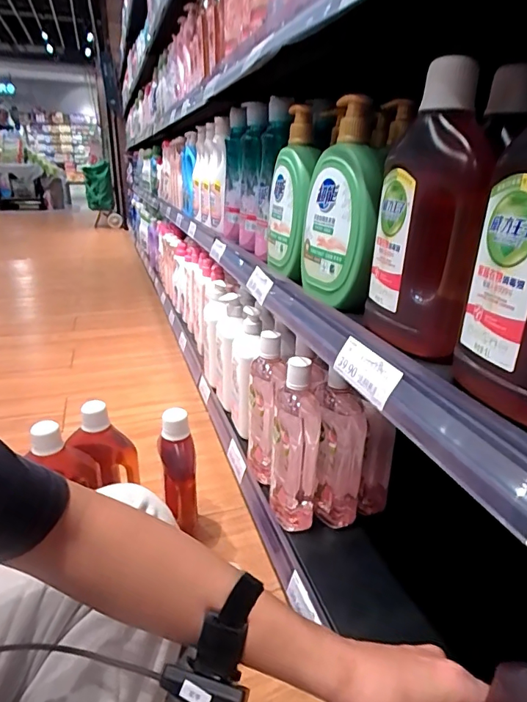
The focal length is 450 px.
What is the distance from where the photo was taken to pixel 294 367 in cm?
62.8

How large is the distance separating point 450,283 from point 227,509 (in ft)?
2.18

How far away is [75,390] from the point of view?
4.545 ft

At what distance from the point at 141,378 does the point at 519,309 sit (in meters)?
1.28

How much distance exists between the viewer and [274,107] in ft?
2.41

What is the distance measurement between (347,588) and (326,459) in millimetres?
170

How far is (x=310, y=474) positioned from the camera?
697 mm

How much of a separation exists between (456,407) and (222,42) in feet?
2.85

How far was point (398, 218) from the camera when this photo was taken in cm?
43.6

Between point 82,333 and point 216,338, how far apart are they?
1014 millimetres

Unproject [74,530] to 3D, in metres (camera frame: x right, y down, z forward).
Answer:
(-0.151, 0.143, 0.362)

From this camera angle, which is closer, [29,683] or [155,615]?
[155,615]

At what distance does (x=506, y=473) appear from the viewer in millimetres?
303

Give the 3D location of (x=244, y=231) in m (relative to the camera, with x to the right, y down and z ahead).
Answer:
(-0.038, -0.243, 0.919)

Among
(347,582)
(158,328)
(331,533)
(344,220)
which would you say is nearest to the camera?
(344,220)

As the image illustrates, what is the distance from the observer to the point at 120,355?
5.355 feet

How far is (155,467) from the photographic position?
105.2 cm

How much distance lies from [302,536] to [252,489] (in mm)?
148

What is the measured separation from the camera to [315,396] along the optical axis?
0.68 m

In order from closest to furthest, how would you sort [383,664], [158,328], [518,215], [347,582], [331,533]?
[518,215] → [383,664] → [347,582] → [331,533] → [158,328]

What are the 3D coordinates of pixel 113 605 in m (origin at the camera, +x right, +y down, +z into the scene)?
(-0.122, 0.208, 0.370)

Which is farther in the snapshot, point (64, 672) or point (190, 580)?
point (64, 672)

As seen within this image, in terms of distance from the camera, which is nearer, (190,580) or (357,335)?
(190,580)
